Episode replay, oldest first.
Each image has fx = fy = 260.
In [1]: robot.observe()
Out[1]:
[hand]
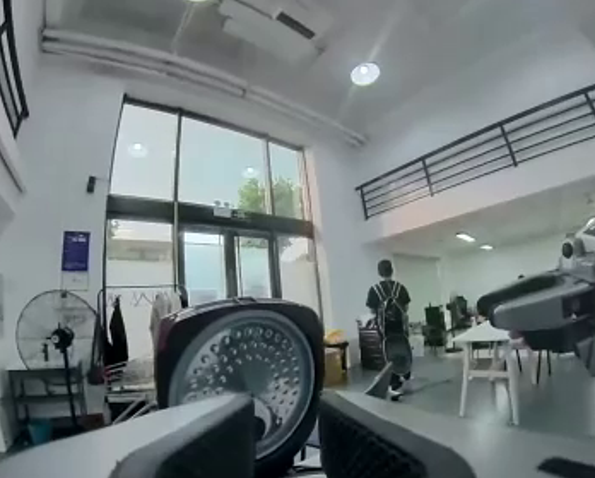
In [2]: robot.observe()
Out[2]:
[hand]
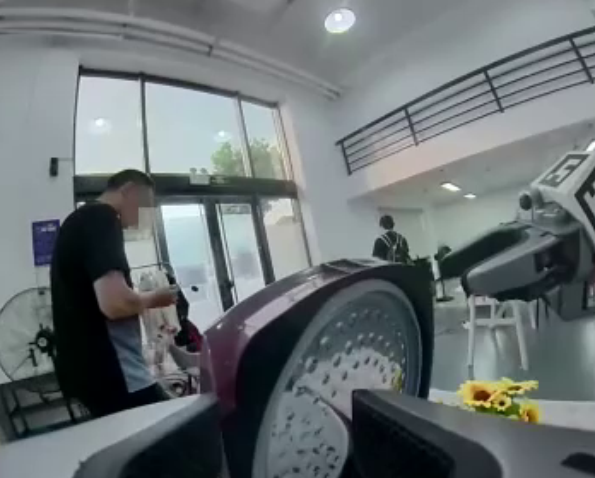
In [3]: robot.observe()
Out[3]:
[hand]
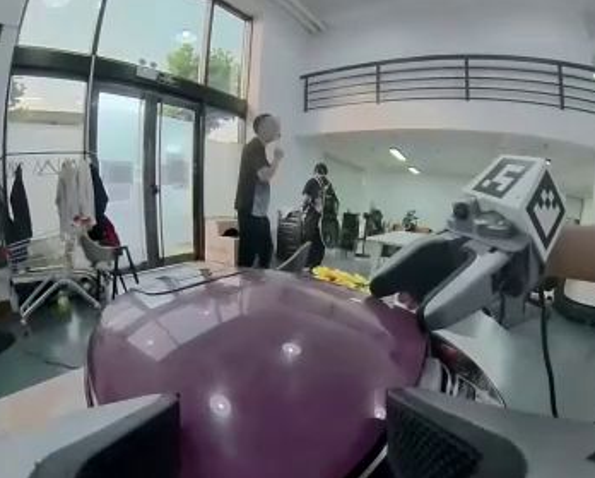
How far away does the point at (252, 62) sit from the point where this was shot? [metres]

4.22 m

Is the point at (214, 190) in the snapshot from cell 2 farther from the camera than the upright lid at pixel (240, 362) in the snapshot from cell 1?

yes

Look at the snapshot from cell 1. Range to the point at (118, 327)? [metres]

2.28 m

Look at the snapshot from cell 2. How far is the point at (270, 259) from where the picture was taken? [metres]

4.15 m

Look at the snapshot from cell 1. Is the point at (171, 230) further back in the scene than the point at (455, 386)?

yes

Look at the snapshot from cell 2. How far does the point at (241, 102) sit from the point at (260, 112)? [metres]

0.44 m

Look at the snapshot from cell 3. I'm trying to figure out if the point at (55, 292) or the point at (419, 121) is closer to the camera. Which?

the point at (55, 292)

